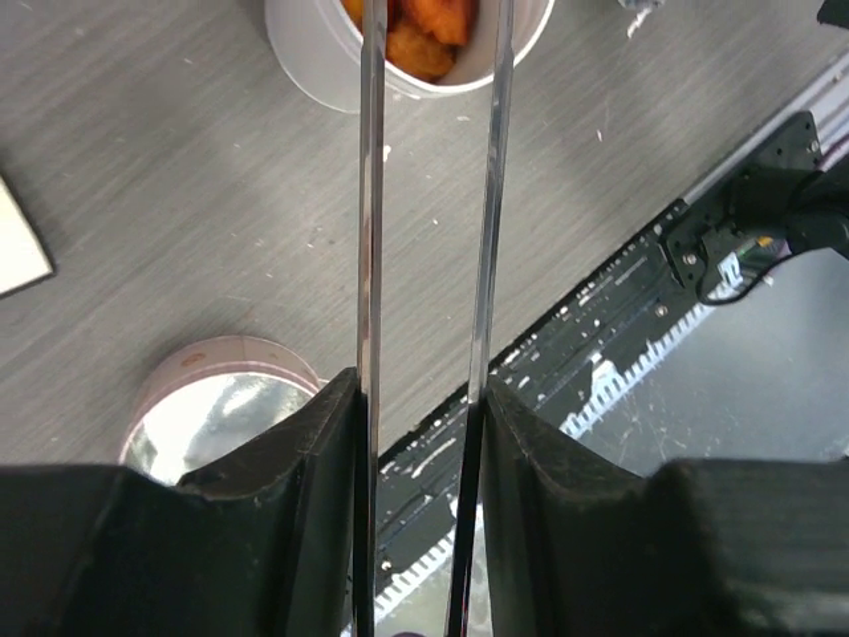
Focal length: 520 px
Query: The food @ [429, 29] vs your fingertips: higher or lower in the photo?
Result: higher
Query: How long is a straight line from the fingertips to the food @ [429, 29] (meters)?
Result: 0.22 m
